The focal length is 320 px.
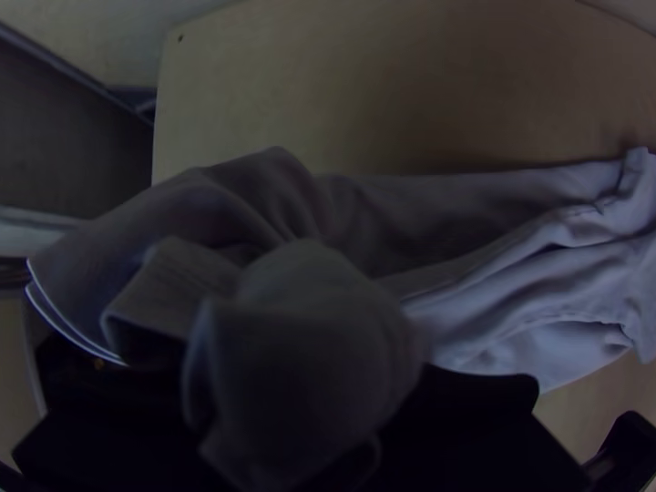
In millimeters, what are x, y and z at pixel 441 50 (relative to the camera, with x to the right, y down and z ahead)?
(107, -175, 231)

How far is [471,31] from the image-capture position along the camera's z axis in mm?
230

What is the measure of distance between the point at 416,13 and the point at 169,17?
0.279 metres

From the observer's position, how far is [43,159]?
285 millimetres

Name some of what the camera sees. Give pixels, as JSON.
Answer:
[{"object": "t-shirt", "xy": [303, 347]}]

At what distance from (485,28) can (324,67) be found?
0.176 m

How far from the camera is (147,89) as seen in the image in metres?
0.380

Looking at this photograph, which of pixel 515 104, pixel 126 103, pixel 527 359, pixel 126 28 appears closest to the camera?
pixel 527 359

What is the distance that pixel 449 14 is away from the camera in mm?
236

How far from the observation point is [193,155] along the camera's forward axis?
0.815ft

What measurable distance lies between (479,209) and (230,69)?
0.243m

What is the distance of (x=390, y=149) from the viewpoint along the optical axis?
0.228 m

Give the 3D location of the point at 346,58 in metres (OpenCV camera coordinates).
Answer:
(0.020, -0.163, 0.239)

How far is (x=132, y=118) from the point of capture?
1.406 ft

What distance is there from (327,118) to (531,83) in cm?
20.1

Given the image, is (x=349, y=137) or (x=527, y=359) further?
(x=349, y=137)

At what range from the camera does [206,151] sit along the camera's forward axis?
0.247m

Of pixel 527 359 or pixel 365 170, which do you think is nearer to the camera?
pixel 527 359
